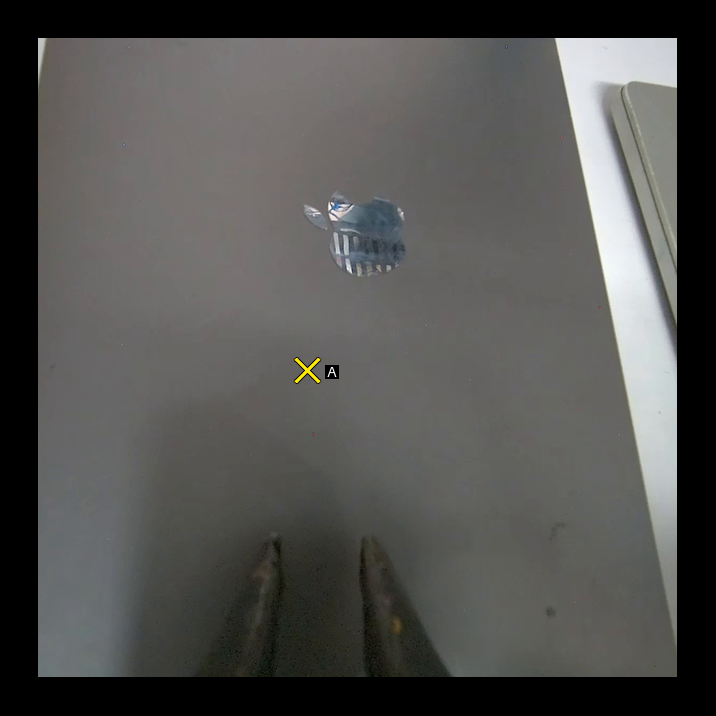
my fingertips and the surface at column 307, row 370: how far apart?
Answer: 1.9 inches
